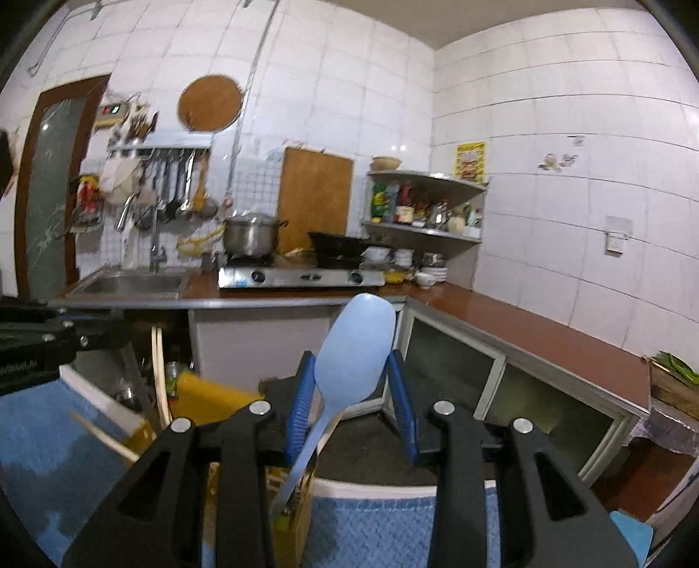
What's the depth to point (424, 210)?
1. 0.9 m
2. 0.5 m
3. 0.3 m
4. 1.5 m
4
Need the farther of point (326, 475) and point (267, 169) from the camera.
1. point (326, 475)
2. point (267, 169)
2
Determine whether point (516, 179) is located at a distance greater than 0.5 m from the camera.
1. Yes
2. No
1
Which is nearer to the camera, would you say: point (385, 228) or point (211, 303)?
1. point (211, 303)
2. point (385, 228)
1
Tell me how far it is between point (385, 228) and point (196, 313).
1. 1.2 m
2. 0.7 m
3. 2.0 m
4. 0.4 m
1
Guess how far point (196, 313) is from the lens.
1. 1.5 m
2. 0.8 m
2
Measure point (516, 179) to point (424, 210), straight line.
1. 0.9 m
2. 0.6 m
2
